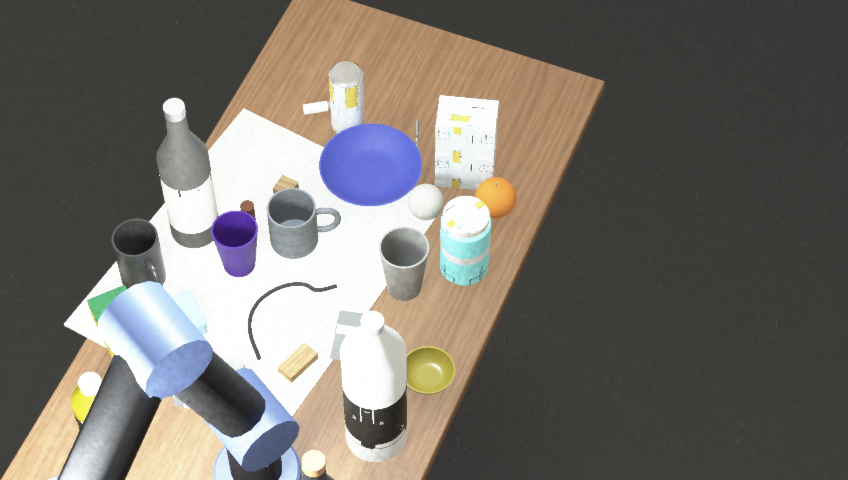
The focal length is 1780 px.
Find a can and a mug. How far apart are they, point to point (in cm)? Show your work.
Can: at (346, 95), depth ~ 276.2 cm
Mug: at (138, 253), depth ~ 270.0 cm
Difference in the image plane ~ 39.8 cm
Depth difference = 276.2 - 270.0 = 6.2 cm
Straight-line distance = sqrt(difference in the image plane**2 + depth difference**2) = sqrt(39.8**2 + 6.2**2) = 40.3 cm
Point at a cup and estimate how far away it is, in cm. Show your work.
Pixel: (236, 241)
Edges: (234, 210), (234, 276)
Apparent span = 276 - 210 = 66 px
Real span ~ 10.2 cm
Depth = focal length * real span / apparent span = 1780 * 10.2 / 66 = 275.1 cm
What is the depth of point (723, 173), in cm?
358.7
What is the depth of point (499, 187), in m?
2.727
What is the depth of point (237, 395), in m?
2.227
